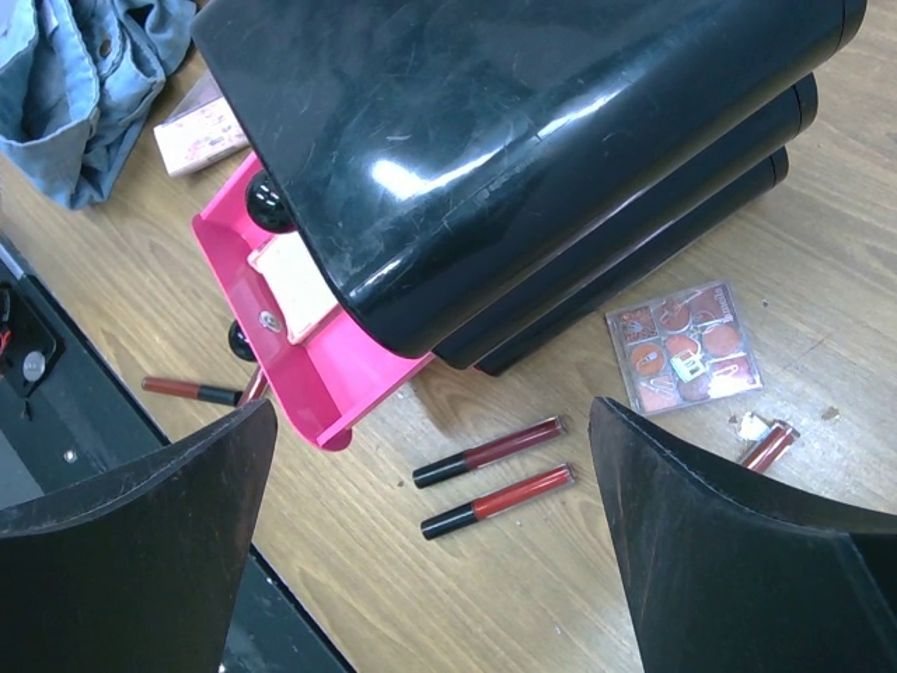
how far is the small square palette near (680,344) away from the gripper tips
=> Roughly 22.1 centimetres
